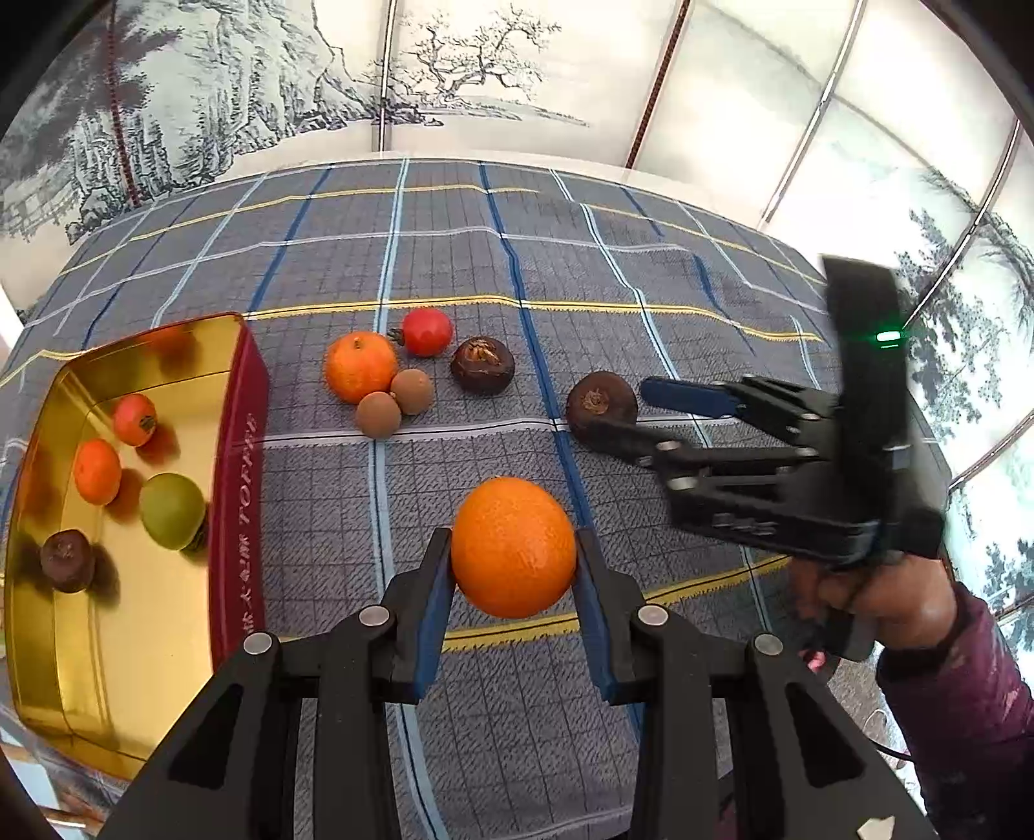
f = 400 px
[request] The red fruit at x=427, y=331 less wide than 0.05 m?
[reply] Yep
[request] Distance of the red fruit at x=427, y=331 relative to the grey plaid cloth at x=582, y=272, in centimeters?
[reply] Straight line: 17.4 cm.
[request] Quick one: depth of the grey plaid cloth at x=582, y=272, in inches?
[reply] It's roughly 12.9 in from the lens.
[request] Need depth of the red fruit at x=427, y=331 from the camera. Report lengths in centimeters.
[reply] The depth is 22.6 cm.
